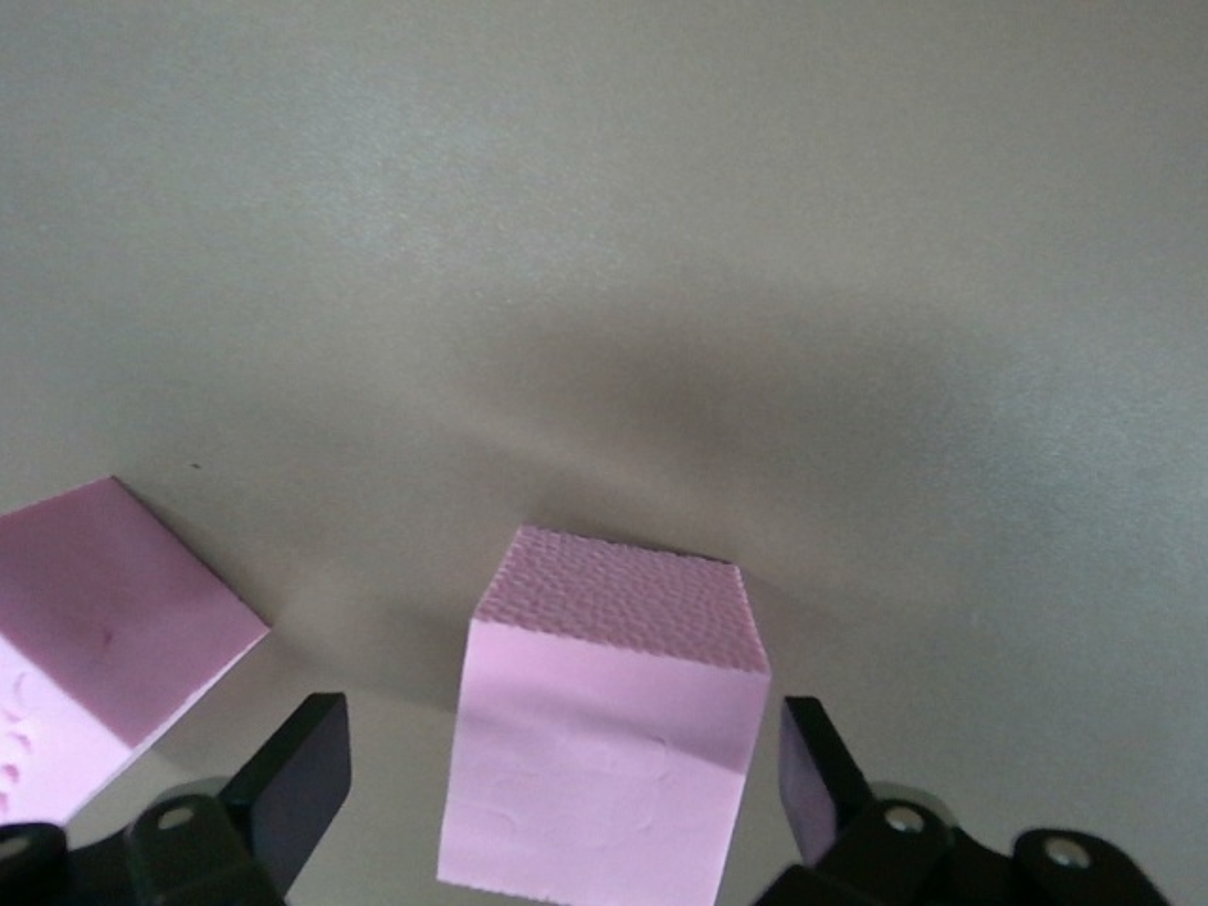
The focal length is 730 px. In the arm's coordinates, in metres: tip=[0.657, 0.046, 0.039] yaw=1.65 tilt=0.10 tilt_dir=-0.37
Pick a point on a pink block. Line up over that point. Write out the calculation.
Pink block: pixel (614, 678)
Where the gripper would land: (564, 737)
Gap right in the image ≈ 0.013 m
Gap up in the image ≈ 0.022 m
Image right, in the arm's axes = (cos(yaw), sin(yaw)) = (cos(1.65), sin(1.65)) = (-0.079, 0.997)
Image up, in the arm's axes = (-sin(yaw), cos(yaw)) = (-0.997, -0.079)
Move = gap right · image right + gap up · image up = 0.013 · (-0.079, 0.997) + 0.022 · (-0.997, -0.079) = (-0.023, 0.011) m
Goal = tip + move = (0.657, 0.046) + (-0.023, 0.011) = (0.634, 0.057) m
Length of the move = √((-0.023)² + 0.011²) = 0.025 m
Already lined up (within 0.02 m)? 0.025 ≥ 0.02, so no
